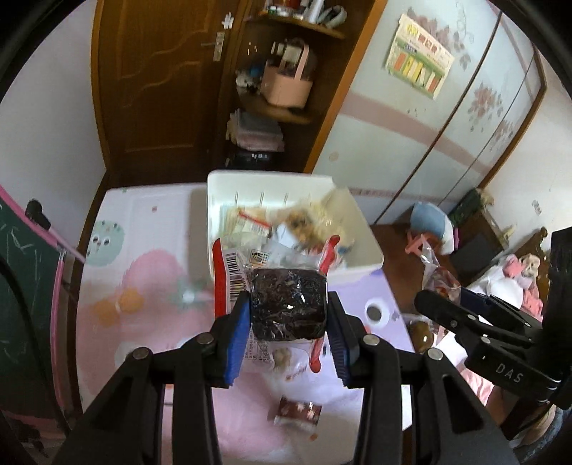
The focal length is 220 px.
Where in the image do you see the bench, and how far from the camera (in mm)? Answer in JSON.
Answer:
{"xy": [118, 322], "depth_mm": 276}

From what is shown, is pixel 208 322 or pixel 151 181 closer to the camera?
pixel 208 322

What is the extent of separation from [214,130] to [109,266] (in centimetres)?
126.8

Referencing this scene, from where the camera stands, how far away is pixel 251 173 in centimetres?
44.1

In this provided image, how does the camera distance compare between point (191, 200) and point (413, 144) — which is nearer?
point (191, 200)

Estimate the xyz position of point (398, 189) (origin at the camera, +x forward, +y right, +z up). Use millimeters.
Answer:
(1339, 779, 364)

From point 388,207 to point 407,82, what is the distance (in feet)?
3.207

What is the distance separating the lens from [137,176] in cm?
130.6

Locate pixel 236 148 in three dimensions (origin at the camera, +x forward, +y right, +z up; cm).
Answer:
(108.0, -25.8, 50.2)

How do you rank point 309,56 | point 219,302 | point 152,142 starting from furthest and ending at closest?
point 152,142, point 309,56, point 219,302

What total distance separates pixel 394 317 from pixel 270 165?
103.3 cm

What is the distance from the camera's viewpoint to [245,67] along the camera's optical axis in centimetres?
96.8

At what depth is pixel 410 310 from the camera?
4.192 feet

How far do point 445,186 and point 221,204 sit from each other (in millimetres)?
1846

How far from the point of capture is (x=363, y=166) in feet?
3.549

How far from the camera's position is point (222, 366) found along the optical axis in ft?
0.221

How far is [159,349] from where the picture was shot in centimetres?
27.9

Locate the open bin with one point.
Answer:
(361, 263)

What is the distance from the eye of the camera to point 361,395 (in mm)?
310
